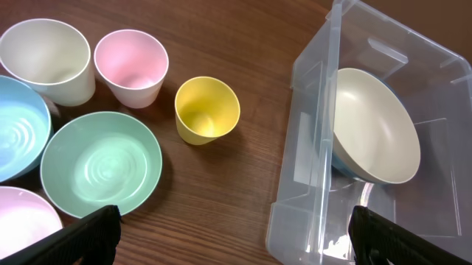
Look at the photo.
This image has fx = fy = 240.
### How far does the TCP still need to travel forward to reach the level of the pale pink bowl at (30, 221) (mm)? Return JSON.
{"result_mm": 119}

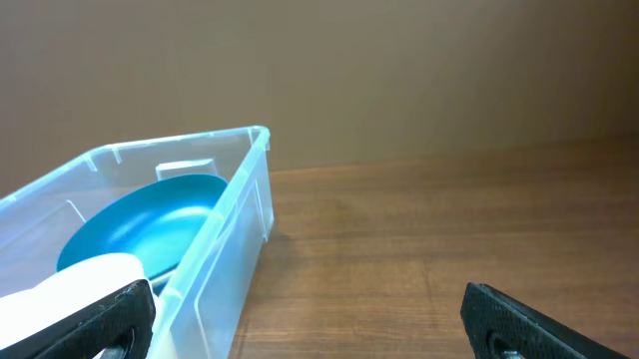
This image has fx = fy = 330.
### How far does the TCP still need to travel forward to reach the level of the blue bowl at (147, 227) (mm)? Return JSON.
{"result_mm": 297}

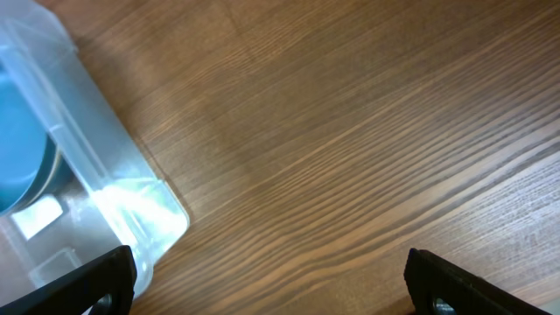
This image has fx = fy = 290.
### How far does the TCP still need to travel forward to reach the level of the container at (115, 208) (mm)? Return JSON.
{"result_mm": 124}

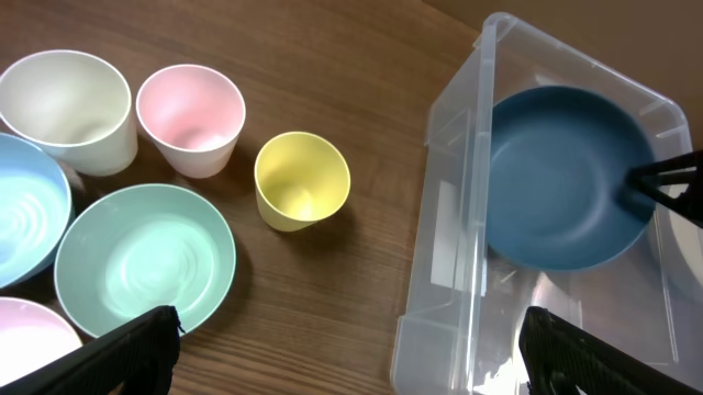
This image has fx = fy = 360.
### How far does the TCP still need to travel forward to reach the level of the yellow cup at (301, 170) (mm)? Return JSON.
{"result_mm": 247}

